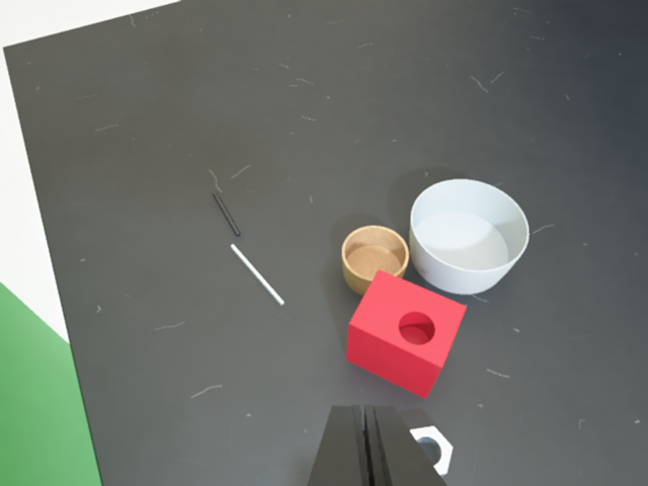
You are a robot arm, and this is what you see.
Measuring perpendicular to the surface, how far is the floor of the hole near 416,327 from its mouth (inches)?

1.0

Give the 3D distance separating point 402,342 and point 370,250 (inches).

5.4

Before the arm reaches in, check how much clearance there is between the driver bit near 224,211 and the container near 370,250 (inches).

4.2

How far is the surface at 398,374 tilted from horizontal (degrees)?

90

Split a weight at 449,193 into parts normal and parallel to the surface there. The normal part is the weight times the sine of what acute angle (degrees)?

6

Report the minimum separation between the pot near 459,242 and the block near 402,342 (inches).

1.7

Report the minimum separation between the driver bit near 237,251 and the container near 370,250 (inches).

2.3

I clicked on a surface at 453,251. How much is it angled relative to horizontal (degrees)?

0

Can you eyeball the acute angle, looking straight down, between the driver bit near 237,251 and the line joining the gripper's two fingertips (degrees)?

50

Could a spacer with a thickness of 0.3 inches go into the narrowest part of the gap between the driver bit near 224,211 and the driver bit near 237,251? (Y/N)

Y.

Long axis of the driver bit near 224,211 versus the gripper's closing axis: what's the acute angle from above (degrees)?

60

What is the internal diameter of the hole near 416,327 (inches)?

1.0

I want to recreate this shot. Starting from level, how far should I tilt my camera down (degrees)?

55

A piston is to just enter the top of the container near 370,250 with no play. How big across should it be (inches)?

2.1

